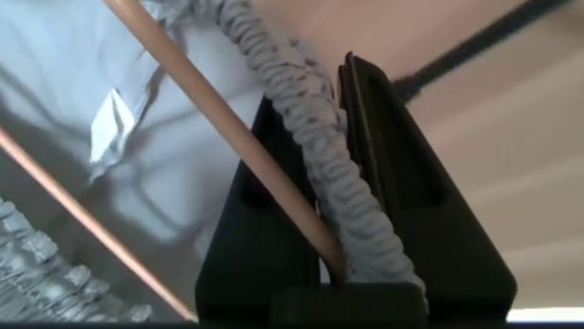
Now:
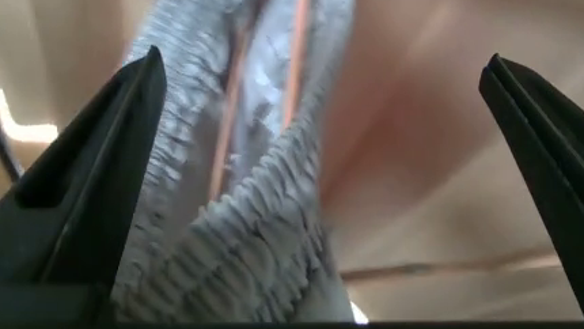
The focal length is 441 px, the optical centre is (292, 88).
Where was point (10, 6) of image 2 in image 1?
out of view
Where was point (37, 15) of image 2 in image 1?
out of view
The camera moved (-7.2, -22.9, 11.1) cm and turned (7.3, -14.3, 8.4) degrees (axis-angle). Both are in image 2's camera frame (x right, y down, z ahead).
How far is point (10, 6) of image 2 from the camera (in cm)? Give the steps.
Same point in image 1: out of view, so can't triangulate
Depth ≈ 71.2 cm
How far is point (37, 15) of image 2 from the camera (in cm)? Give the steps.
Same point in image 1: out of view, so can't triangulate
Depth ≈ 71.2 cm
